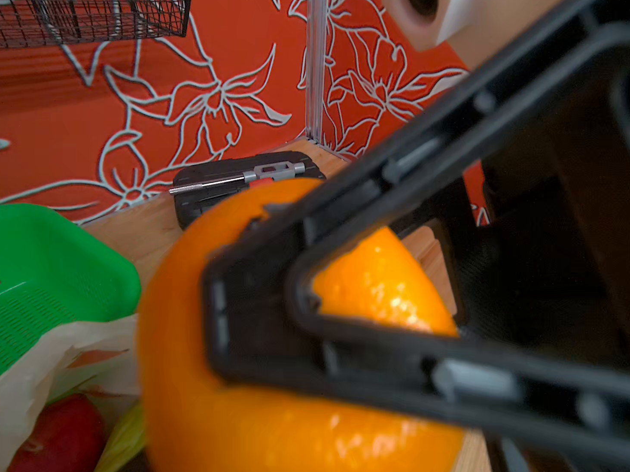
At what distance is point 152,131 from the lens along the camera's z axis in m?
0.562

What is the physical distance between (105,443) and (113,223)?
0.352 m

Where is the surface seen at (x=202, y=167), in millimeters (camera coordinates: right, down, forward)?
(-192, -114, 536)

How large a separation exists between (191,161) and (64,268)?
0.297m

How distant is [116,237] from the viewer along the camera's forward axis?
0.514 metres

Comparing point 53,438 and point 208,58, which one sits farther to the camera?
point 208,58

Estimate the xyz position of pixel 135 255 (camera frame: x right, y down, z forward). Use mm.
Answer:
(-265, 26, 487)

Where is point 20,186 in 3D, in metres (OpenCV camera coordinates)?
(-0.414, -0.068, 0.481)

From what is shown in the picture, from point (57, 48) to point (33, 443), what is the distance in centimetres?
43.8

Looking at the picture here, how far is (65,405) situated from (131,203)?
1.301 ft

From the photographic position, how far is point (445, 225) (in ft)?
0.358

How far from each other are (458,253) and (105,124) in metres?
0.585

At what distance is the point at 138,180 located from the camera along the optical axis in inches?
23.05

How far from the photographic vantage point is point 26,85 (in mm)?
432

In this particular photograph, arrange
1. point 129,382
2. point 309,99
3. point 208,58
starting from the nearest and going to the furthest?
1. point 129,382
2. point 208,58
3. point 309,99

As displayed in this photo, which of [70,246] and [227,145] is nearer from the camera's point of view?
[70,246]

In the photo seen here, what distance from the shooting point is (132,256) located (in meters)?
0.487

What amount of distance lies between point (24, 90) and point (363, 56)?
0.569 m

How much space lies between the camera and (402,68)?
0.581 meters

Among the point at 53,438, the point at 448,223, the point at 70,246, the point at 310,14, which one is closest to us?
the point at 448,223

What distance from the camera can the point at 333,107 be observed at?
768 millimetres

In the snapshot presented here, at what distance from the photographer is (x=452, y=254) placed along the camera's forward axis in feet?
0.351

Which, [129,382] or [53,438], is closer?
[53,438]
